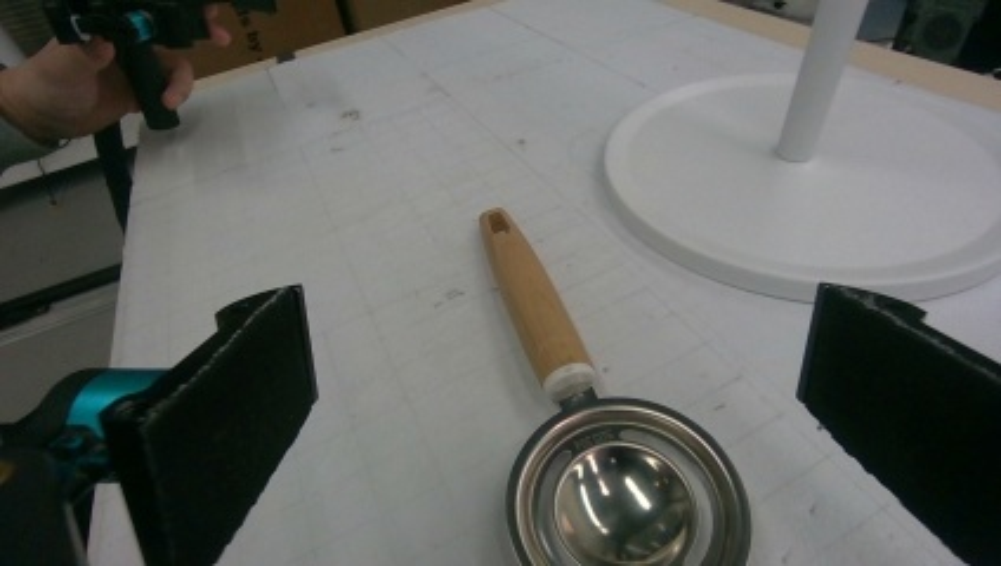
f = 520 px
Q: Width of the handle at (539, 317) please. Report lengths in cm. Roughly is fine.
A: Maybe 2 centimetres.
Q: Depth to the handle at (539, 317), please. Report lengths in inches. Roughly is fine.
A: 8 inches from the camera.
